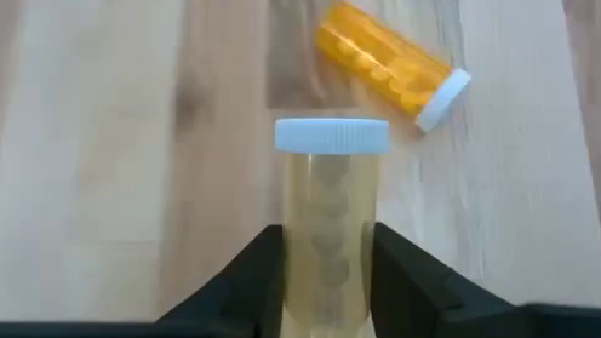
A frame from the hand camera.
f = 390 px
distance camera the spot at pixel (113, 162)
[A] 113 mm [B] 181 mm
B
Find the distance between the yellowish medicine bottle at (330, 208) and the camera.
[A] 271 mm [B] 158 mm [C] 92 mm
C
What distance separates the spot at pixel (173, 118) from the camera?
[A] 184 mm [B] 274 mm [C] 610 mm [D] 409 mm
A
